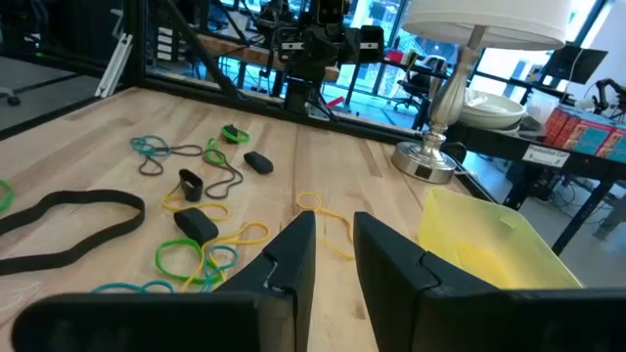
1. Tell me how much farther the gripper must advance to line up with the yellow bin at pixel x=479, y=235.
About 0.283 m.
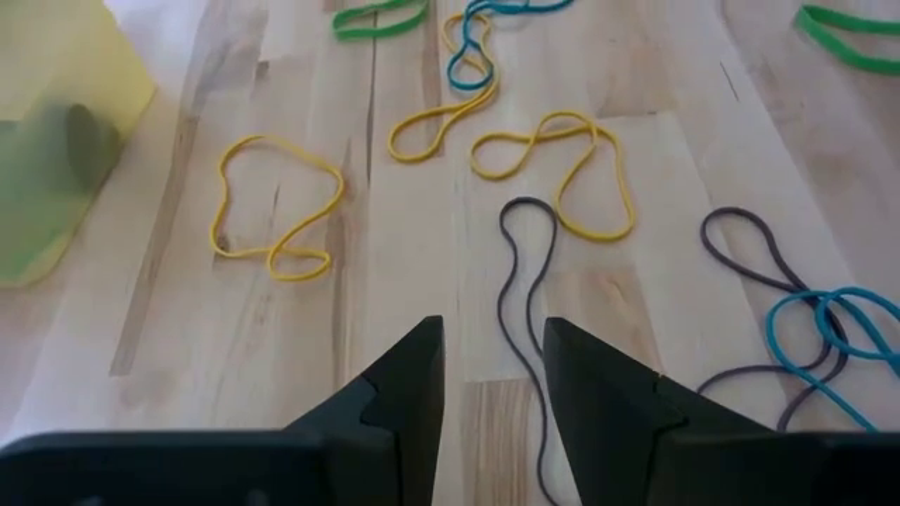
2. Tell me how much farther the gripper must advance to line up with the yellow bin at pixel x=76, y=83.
About 0.188 m.
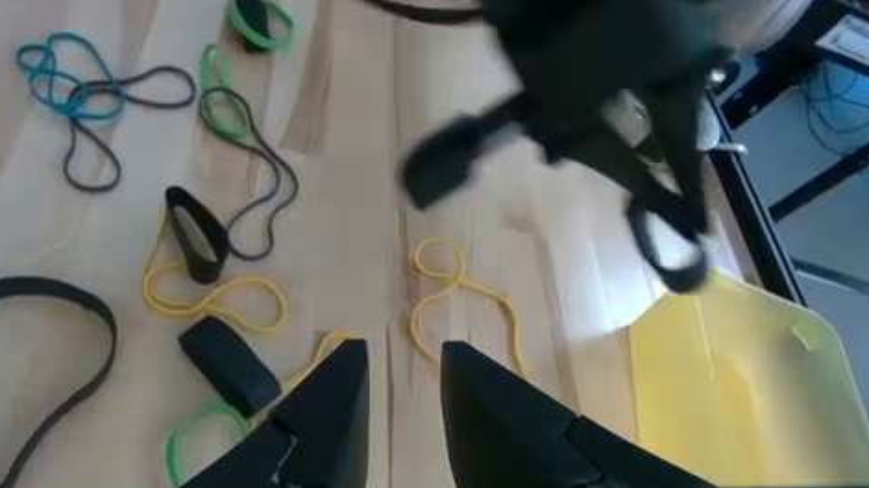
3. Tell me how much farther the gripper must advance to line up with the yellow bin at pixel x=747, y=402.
About 0.278 m.
